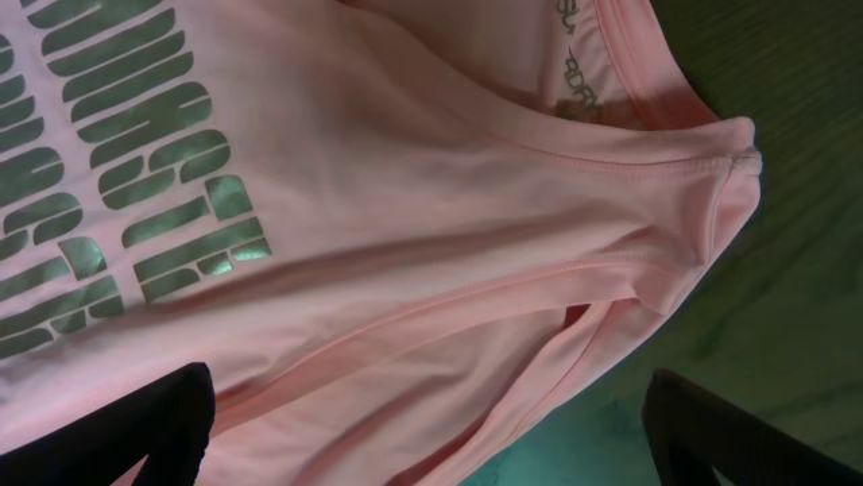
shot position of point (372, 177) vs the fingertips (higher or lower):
Higher.
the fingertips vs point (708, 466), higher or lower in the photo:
Higher.
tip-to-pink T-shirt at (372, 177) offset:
2.5 cm to the left, 1.5 cm up, 11.9 cm forward.
